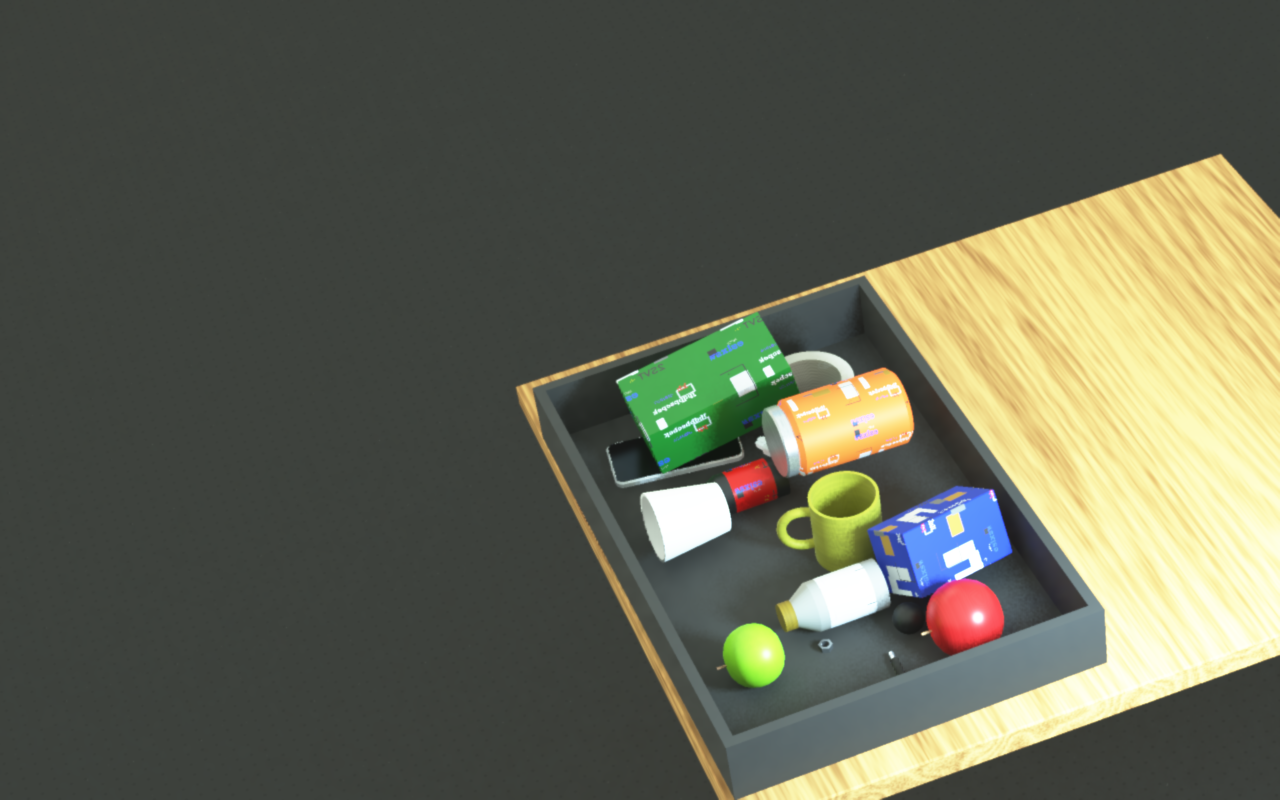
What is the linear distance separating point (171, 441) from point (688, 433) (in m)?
1.587

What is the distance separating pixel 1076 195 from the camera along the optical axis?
471.4 centimetres

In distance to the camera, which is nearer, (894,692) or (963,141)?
(894,692)

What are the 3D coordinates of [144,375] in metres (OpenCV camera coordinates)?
(-0.788, -0.039, 4.698)

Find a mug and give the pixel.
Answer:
[838, 519]

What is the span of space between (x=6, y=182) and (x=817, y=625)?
102.19 inches

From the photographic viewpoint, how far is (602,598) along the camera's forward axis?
4.167 m

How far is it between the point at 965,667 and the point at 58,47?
309.6cm

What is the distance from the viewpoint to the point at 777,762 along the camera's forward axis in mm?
2857

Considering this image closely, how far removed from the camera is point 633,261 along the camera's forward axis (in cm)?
474.5

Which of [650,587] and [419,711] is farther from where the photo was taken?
[419,711]

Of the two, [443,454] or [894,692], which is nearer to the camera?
[894,692]

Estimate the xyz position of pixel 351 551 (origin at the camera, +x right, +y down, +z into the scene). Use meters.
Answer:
(-0.421, 0.221, 4.315)

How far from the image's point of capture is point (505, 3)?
211.76 inches

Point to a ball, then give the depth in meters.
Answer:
(908, 618), 2.979 meters

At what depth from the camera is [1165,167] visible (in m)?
4.736

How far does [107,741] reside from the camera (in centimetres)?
408.9

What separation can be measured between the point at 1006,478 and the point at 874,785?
0.377 meters

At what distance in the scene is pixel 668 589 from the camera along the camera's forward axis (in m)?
3.099
